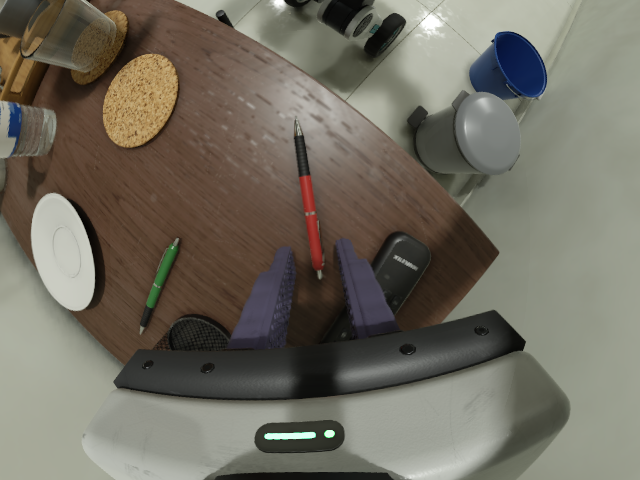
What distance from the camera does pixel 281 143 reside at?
0.21 metres

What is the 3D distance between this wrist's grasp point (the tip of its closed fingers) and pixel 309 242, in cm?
2.2

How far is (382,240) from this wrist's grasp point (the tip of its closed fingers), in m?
0.07

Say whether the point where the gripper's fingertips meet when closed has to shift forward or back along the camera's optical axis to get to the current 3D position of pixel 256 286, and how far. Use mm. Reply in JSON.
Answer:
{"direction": "back", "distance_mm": 65}

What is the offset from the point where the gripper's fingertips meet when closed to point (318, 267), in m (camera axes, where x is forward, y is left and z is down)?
(0.021, -0.002, 0.010)

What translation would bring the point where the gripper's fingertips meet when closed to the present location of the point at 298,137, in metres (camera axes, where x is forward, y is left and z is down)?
(-0.004, 0.014, -0.096)

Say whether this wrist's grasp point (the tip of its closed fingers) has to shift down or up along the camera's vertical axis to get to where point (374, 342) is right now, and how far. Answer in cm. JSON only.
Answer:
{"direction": "down", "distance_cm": 1.7}

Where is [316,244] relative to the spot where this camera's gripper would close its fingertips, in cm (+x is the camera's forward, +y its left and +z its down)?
(1.6, -0.1, -0.9)

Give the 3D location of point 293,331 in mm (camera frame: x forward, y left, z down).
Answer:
(254, 26, 91)

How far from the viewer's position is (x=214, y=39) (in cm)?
18.8

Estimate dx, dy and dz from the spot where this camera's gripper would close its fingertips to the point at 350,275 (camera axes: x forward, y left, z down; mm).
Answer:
(-66, -20, 6)

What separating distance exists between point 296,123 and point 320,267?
4.84 inches

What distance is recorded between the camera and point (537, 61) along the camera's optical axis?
0.65 metres

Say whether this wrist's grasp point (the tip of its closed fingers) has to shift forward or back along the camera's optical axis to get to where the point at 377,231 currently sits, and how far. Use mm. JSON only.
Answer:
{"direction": "forward", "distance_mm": 24}

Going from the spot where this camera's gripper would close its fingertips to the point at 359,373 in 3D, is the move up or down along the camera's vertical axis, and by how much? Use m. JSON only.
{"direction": "down", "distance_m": 0.021}

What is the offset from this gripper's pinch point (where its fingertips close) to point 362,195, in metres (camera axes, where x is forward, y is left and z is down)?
(0.017, -0.040, -0.051)

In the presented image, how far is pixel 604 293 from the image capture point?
27.3 cm

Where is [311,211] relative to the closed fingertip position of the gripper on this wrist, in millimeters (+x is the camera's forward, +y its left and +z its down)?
(10, 3, -37)
